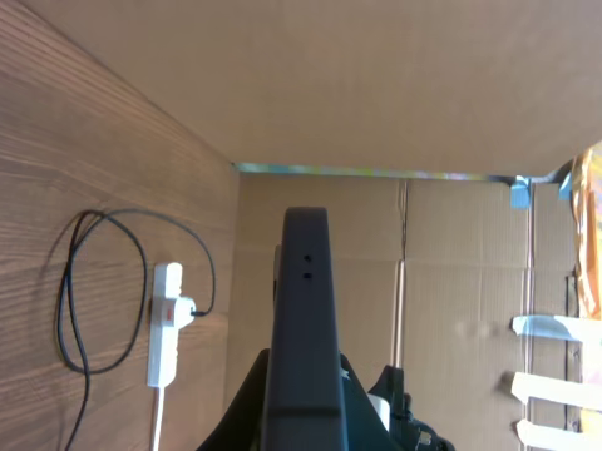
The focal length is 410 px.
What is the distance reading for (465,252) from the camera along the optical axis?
38.85 inches

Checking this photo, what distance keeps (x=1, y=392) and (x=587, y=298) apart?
1098 millimetres

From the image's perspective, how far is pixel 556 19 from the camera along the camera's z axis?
389 mm

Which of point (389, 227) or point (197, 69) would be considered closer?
point (197, 69)

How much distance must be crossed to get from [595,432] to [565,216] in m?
0.497

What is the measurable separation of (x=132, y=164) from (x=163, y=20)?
0.790 feet

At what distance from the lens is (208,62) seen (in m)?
0.517

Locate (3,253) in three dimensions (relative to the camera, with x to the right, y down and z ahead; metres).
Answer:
(-0.290, 0.028, 0.400)

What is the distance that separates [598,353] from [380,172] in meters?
0.657

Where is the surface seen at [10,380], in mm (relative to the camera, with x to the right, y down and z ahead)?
(-294, 157, 415)

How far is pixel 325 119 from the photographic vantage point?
27.02 inches

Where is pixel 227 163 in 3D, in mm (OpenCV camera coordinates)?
(-179, -152, 1005)

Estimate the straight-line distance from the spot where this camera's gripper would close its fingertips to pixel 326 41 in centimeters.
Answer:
43.4

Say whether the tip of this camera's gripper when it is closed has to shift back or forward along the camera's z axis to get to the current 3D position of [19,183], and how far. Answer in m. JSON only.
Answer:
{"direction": "forward", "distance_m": 0.319}

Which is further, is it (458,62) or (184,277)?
(184,277)

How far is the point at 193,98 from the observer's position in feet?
2.074

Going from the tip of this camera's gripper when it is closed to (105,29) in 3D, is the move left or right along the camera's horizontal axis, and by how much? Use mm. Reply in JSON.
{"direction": "left", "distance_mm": 218}

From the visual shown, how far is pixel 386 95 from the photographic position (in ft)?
1.905

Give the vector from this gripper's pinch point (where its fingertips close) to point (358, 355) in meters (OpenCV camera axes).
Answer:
(0.141, 0.289, 0.915)

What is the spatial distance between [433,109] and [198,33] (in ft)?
1.168

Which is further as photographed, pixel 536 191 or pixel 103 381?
pixel 536 191

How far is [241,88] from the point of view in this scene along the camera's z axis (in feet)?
1.926

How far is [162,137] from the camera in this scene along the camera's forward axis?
0.692m

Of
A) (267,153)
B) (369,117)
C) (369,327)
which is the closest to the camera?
(369,117)

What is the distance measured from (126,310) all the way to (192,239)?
24.2 centimetres

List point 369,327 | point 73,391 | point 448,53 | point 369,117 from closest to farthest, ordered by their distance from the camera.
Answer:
point 448,53
point 73,391
point 369,117
point 369,327

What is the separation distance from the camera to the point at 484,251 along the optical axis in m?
0.979
